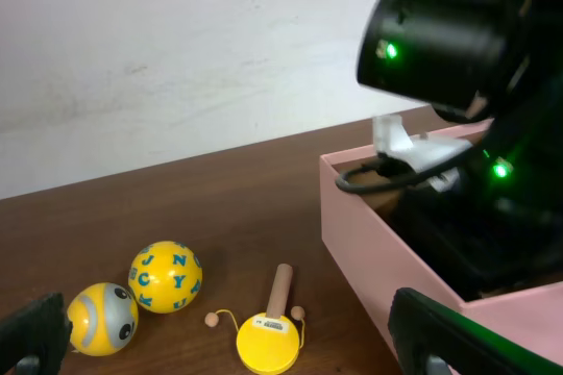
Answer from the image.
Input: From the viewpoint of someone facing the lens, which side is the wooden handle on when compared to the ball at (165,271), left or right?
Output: left
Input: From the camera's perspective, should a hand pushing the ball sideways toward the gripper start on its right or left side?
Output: left
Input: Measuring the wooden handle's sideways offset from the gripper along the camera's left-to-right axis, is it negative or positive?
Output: positive
